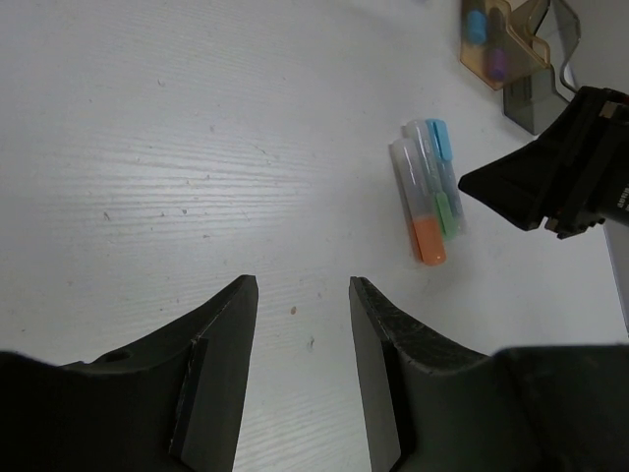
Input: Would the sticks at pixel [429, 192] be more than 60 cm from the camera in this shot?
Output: no
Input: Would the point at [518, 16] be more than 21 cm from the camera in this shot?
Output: yes
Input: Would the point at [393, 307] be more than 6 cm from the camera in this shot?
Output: yes
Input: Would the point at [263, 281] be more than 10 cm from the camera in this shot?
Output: yes
